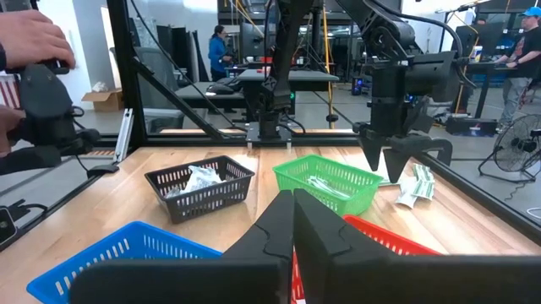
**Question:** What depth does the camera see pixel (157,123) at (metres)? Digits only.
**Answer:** 1.31

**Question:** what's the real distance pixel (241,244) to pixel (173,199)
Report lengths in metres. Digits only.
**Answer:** 0.36

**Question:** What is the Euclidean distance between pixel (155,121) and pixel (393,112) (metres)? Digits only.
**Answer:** 1.12

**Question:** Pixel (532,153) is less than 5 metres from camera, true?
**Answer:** Yep

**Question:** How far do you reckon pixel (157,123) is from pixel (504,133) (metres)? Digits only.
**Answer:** 3.00

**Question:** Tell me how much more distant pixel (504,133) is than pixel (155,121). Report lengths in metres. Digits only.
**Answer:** 1.25

